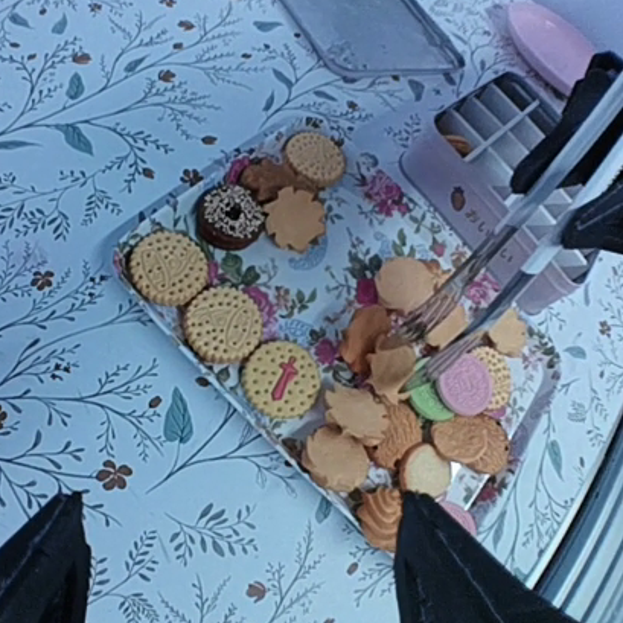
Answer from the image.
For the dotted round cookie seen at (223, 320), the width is 1.8in.
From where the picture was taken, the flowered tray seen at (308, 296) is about 13.4in away.
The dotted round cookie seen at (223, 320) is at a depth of 12.2in.
